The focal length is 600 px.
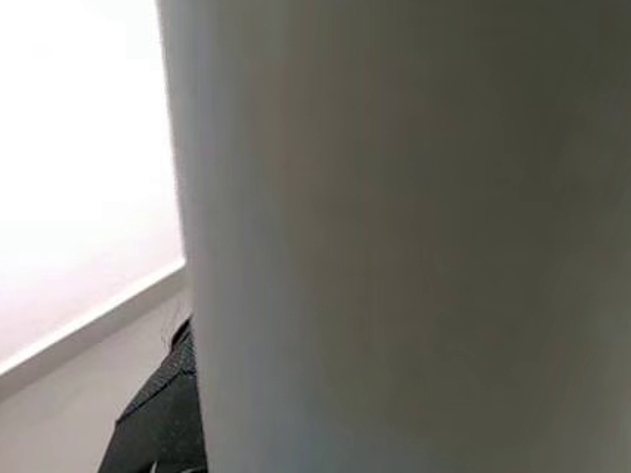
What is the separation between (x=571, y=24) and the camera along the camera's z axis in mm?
42

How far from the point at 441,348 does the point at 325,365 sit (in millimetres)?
10

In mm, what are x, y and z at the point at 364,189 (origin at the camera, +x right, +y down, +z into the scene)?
(4, -4, 47)

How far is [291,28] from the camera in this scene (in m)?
0.046

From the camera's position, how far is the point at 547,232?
4.6 centimetres

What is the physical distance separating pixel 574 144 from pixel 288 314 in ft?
0.089

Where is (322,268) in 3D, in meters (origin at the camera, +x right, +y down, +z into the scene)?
(0.001, 0.003, 0.050)

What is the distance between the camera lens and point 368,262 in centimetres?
4.9

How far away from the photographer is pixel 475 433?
5.3 centimetres

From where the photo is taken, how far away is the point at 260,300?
54mm

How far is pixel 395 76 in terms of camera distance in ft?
0.146

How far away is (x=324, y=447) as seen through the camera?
0.184 feet

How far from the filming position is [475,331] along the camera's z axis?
1.95 inches

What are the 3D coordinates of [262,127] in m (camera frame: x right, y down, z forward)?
(-0.004, -0.009, 0.049)

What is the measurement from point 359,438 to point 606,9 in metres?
0.041
